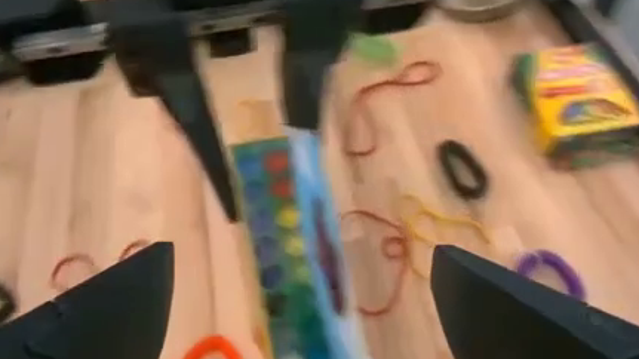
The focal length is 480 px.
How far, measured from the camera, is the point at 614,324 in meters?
0.072

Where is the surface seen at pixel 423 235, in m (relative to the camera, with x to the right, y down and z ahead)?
(0.085, 0.046, 0.411)

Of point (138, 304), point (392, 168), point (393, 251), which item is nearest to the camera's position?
point (138, 304)

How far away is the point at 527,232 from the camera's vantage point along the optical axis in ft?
1.331

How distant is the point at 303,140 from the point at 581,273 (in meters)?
0.302

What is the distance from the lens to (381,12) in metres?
0.229

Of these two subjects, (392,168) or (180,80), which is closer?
(180,80)

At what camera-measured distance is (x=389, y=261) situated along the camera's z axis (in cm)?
40.1

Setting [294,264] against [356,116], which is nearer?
[294,264]

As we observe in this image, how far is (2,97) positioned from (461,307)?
62.3 cm

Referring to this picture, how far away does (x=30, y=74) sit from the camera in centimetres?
19.4

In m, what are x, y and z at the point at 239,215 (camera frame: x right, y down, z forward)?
(-0.030, 0.013, 0.176)

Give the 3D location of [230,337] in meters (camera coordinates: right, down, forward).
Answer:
(-0.071, 0.126, 0.376)

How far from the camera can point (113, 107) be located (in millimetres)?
518

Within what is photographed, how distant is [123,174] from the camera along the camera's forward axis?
0.467m

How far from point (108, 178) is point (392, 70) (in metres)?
0.312

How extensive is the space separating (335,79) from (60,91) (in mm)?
325

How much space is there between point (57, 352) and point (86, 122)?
1.683ft

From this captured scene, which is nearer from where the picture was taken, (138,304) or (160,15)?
(138,304)

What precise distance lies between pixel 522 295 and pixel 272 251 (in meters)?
0.099

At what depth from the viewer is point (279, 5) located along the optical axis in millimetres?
190

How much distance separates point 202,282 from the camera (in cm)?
40.2

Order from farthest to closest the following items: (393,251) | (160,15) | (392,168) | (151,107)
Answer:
(151,107), (392,168), (393,251), (160,15)
